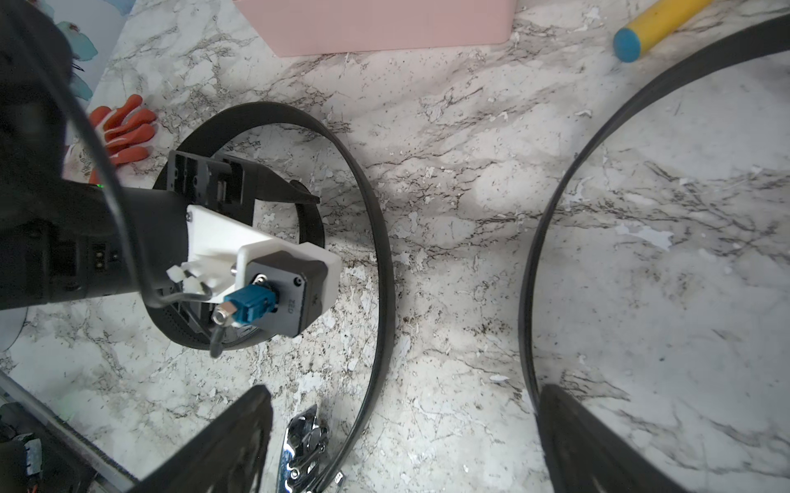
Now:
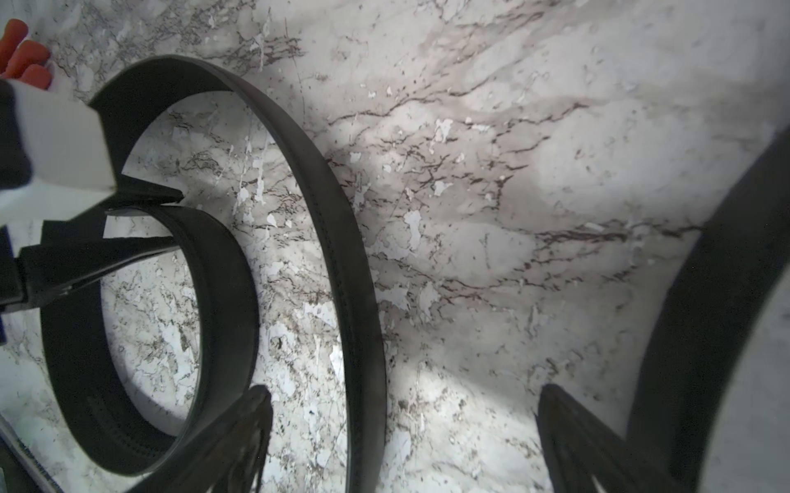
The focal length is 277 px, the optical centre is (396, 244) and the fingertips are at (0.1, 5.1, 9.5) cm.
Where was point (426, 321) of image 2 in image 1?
[420, 270]
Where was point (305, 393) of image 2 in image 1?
[342, 324]
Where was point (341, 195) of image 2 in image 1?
[374, 203]
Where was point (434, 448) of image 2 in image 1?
[424, 341]
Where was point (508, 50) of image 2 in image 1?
[461, 137]
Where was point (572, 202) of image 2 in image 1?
[491, 205]
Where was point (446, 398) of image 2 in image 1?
[431, 311]
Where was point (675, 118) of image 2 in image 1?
[531, 169]
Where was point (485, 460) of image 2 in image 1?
[452, 342]
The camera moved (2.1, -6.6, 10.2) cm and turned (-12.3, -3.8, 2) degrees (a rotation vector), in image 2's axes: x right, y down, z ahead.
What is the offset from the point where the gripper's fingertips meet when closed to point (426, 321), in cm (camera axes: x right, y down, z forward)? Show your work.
Match in image 1: (420, 270)
Lens distortion: small
Without the rotation = (420, 270) rotated by (12.3, 3.8, -2) degrees = (439, 209)
Shift in y = 209 - 321 = -112 px
Pixels from centre = 209 - 244 = -35 px
Depth = (focal length × move down - pixels from centre × move ahead) / shift = (277 × (-6.6) - (-35) × 10.2) / (-112) = (-1828.2 - (-357)) / (-112) = -1471.2 / (-112) = 13.1 cm
Right of the camera ≈ 1.4 cm
Down from the camera ≈ 3.4 cm
Offset = (right, down, depth) - fingertips = (1.4, 3.4, 13.1) - (0.1, 5.1, 9.5) = (1.3, -1.7, 3.6) cm
If I closed now, would that point be between the fingertips? no
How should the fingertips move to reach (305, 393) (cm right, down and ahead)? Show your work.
Match in image 1: (342, 324)
Lens distortion: small
Without the rotation = (342, 324) rotated by (12.3, 3.8, -2) degrees = (364, 263)
Shift in y = 263 - 393 = -130 px
Pixels from centre = 263 - 244 = 19 px
Depth = (focal length × move down - pixels from centre × move ahead) / shift = (277 × (-6.6) - 19 × 10.2) / (-130) = (-1828.2 - 193.8) / (-130) = -2022 / (-130) = 15.6 cm
Right of the camera ≈ -5.1 cm
Down from the camera ≈ 7.9 cm
Offset = (right, down, depth) - fingertips = (-5.1, 7.9, 15.6) - (0.1, 5.1, 9.5) = (-5.2, 2.8, 6.1) cm
If I closed now, would that point be between the fingertips? no
